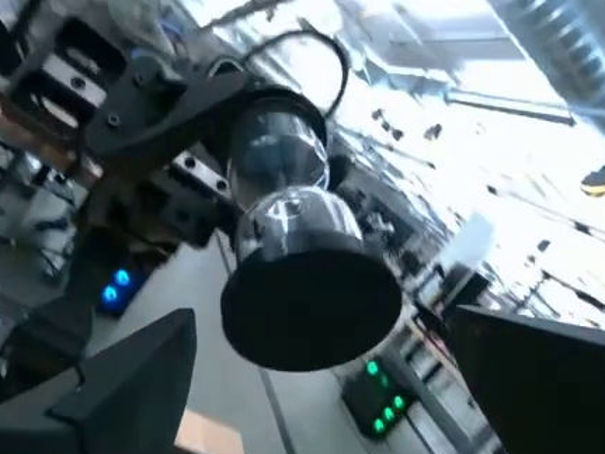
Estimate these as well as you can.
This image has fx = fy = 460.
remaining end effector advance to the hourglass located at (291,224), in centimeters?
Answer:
~1.4 cm
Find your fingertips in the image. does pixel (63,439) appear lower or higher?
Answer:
lower
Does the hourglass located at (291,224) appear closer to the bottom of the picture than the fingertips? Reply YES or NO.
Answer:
NO
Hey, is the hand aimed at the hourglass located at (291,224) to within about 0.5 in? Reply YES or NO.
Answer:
NO
